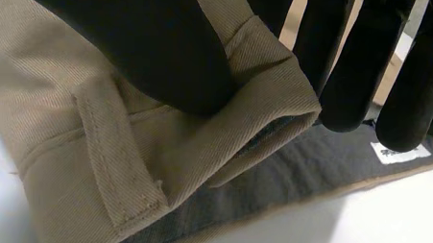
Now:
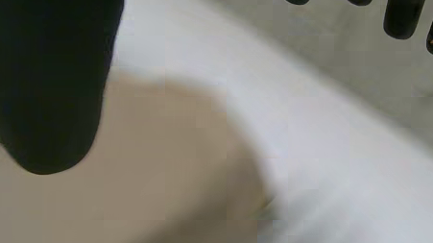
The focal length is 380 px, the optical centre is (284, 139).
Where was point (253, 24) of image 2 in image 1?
out of view
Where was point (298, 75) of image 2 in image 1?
out of view
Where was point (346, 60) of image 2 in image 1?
out of view
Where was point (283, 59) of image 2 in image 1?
out of view
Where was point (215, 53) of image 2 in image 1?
out of view
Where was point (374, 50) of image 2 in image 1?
out of view
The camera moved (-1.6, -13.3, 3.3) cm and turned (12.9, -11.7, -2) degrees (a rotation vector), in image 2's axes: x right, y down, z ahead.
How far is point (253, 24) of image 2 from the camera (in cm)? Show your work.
Match in image 1: out of view, so can't triangulate
Depth ≈ 72.0 cm
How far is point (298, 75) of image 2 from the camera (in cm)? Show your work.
Match in image 1: out of view, so can't triangulate
Depth ≈ 63.7 cm
